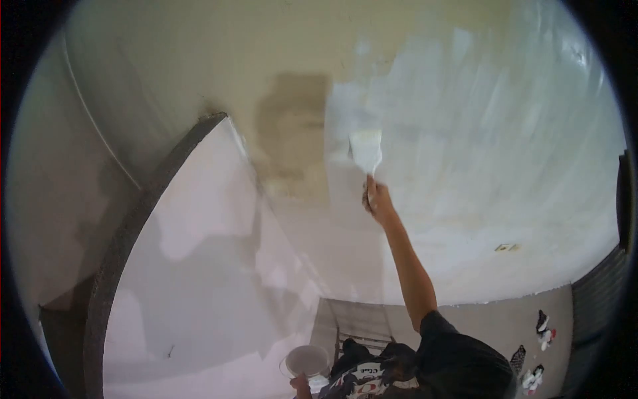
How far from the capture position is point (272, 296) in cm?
96.0

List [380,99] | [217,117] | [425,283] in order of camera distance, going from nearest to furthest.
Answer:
[425,283], [380,99], [217,117]

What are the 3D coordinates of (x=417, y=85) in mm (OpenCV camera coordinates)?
(223, -266, 370)

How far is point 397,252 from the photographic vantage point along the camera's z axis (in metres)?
0.416

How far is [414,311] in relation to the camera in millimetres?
366

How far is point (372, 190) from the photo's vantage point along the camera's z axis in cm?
46.8

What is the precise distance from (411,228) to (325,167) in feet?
1.400

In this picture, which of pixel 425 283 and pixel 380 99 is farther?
pixel 380 99

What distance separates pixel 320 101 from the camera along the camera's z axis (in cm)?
45.3

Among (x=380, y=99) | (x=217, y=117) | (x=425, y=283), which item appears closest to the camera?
(x=425, y=283)

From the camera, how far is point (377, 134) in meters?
0.491

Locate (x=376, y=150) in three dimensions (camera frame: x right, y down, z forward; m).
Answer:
(0.146, -0.133, 0.495)

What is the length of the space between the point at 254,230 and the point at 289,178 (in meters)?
0.255

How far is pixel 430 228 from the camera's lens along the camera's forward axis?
75.7cm

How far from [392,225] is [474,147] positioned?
351 mm

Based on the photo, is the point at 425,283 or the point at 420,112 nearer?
the point at 425,283

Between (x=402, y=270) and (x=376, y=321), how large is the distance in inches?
73.57

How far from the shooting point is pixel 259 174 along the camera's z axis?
28.24 inches

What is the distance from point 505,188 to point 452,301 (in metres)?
1.795

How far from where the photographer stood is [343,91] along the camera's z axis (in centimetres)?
42.5

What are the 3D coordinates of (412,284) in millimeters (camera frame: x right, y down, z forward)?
(199, 175, 381)

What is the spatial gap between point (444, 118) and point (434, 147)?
0.093 metres

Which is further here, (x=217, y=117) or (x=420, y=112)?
(x=217, y=117)
